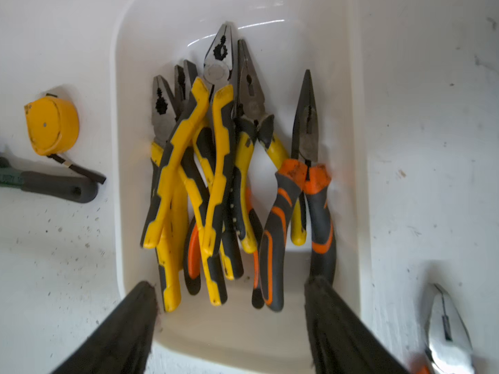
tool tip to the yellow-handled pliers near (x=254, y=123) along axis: 11 centimetres.
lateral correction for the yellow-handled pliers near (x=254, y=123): 2 centimetres right.
